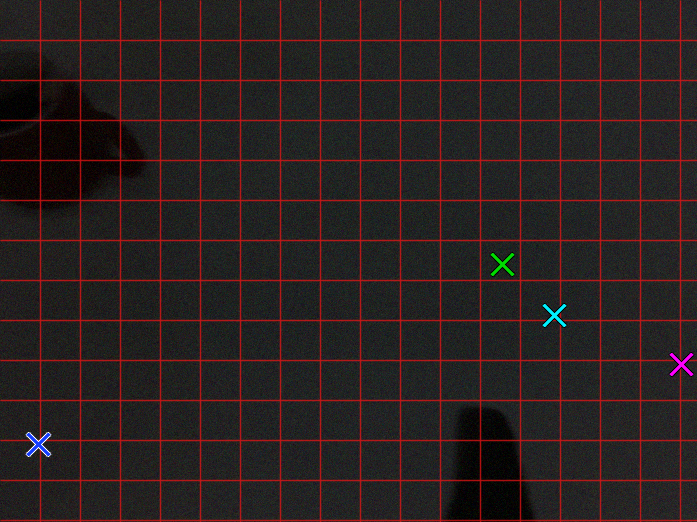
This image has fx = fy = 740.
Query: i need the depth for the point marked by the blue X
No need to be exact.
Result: 49cm
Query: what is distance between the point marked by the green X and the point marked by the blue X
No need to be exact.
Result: 35cm
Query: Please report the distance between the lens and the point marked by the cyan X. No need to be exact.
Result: 54cm
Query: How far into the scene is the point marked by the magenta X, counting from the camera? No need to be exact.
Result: 52cm
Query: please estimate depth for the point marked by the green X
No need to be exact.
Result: 56cm
